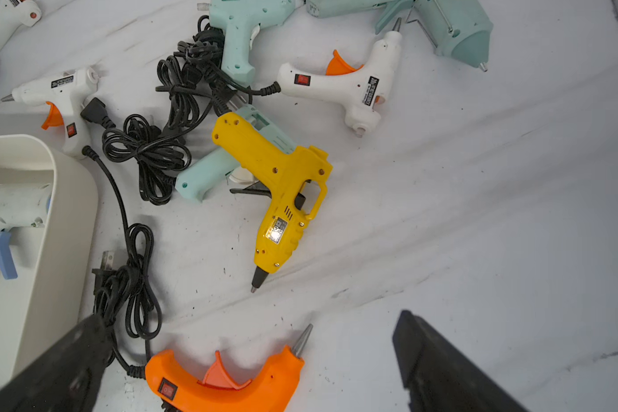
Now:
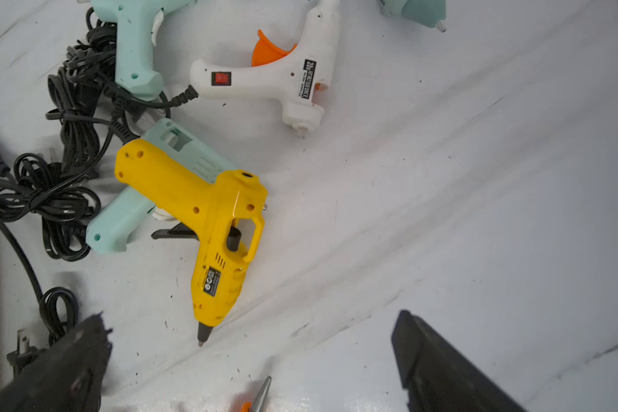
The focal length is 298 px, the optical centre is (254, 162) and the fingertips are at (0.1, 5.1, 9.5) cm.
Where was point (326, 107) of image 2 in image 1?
[382, 116]
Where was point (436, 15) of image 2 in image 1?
[479, 59]
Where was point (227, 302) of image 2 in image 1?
[286, 252]
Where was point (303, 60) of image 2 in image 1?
[368, 76]
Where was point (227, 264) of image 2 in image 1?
[293, 217]
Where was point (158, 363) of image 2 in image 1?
[214, 302]
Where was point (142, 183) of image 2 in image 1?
[233, 145]
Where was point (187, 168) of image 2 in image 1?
[269, 140]
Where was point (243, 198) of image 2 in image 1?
[316, 163]
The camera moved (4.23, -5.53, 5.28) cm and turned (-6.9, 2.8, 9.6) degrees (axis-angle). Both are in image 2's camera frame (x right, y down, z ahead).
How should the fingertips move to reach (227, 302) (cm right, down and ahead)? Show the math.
Same point in image 1: (286, 252)
Lens distortion: small
Corrected for the turn = (286, 252) rotated by (6.9, -2.8, -9.6) degrees = (282, 209)
Shift in y = 209 - 302 = -93 px
Pixels from centre = 209 - 162 = 47 px
Depth = (focal length * move down - pixels from centre * move ahead) / shift = (298 * (-5.53) - 47 * 5.28) / (-93) = (-1647.94 - 248.16) / (-93) = -1896.1 / (-93) = 20.4 cm
Right of the camera ≈ -1.8 cm
Down from the camera ≈ 9.0 cm
From the fingertips = (right, down, depth) - fingertips = (-1.8, 9.0, 20.4) - (0.1, 5.1, 9.5) = (-1.9, 3.9, 10.9) cm
Would the fingertips close on that exact spot? no
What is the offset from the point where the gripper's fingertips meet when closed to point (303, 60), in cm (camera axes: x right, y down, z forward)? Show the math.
Same point in image 1: (368, 76)
Lens distortion: small
Corrected for the turn = (368, 76) rotated by (6.9, -2.8, -9.6) degrees = (337, 20)
Shift in y = 20 - 60 = -40 px
Pixels from centre = 20 - 162 = -142 px
Depth = (focal length * move down - pixels from centre * move ahead) / shift = (298 * (-5.53) - (-142) * 5.28) / (-40) = (-1647.94 - (-749.76)) / (-40) = -898.18 / (-40) = 22.5 cm
Right of the camera ≈ 3.7 cm
Down from the camera ≈ -7.2 cm
From the fingertips = (right, down, depth) - fingertips = (3.7, -7.2, 22.5) - (0.1, 5.1, 9.5) = (3.6, -12.3, 13.0) cm
Would the fingertips close on that exact spot? no
